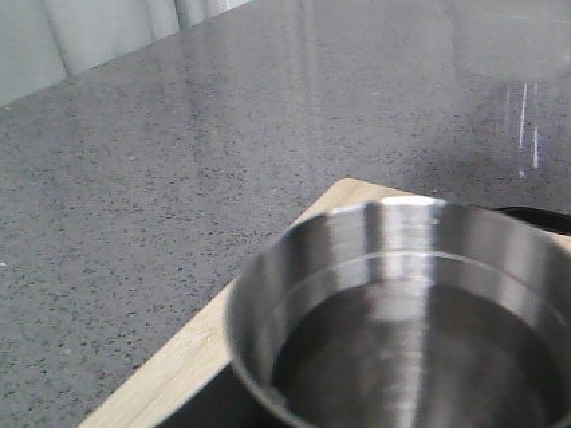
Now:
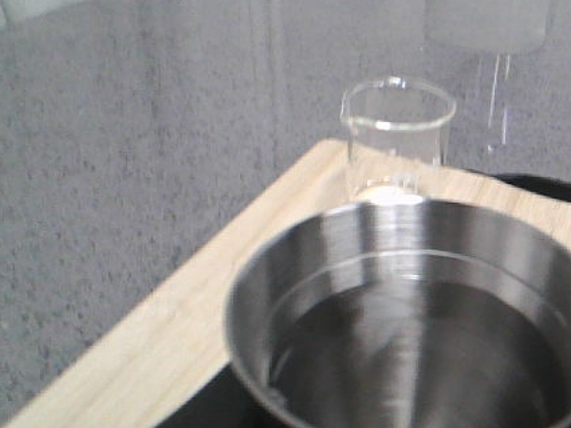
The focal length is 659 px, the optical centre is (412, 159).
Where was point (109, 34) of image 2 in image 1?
[156, 83]
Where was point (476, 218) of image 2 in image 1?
moved
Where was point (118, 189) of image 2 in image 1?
[162, 229]
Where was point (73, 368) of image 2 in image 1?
[122, 387]
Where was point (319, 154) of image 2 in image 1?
[337, 192]
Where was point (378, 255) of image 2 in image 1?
moved
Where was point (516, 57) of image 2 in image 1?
[528, 90]
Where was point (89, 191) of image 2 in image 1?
[137, 231]
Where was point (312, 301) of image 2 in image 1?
moved
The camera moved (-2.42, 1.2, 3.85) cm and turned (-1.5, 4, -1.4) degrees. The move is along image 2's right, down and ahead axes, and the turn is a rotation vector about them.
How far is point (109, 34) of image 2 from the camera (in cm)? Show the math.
Same point in image 1: (156, 83)
Lens distortion: small
With the camera's turn undone = (156, 83) rotated by (1.5, -4, 1.4) degrees = (103, 56)
Parallax in y = 56 − 34 = 22 px
Pixels from centre = 56 − 159 = -103 px
Depth = (focal length × move down − pixels from centre × move ahead) / parallax = (659 × 1.2 − (-103) × 3.85) / 22 = (790.8 − (-396.55)) / 22 = 1187.35 / 22 = 54.0 cm
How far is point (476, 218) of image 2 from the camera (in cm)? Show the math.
Same point in image 1: it moved, so can't triangulate
Estimated depth ≈ 9.7 cm
